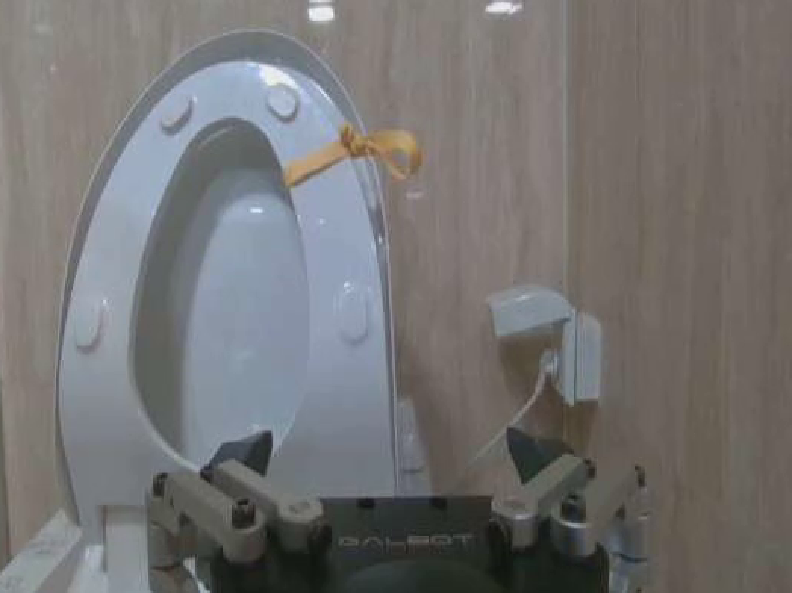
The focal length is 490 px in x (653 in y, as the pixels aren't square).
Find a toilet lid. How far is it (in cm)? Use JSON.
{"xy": [224, 306], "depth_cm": 56.4}
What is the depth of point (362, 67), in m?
0.815
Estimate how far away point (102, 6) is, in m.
0.865
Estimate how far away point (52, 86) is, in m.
0.876
